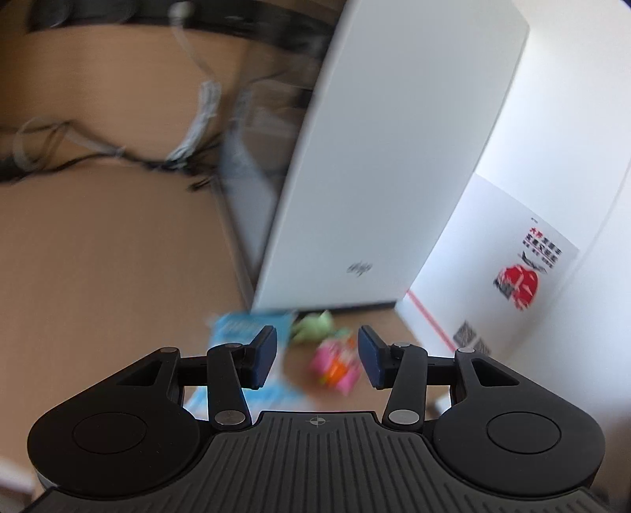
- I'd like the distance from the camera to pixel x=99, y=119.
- roughly 396mm
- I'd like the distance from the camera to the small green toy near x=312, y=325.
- roughly 307mm
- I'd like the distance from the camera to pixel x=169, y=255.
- roughly 333mm
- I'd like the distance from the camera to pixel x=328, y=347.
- roughly 260mm
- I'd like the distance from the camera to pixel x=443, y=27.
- roughly 175mm
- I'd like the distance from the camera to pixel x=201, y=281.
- roughly 321mm
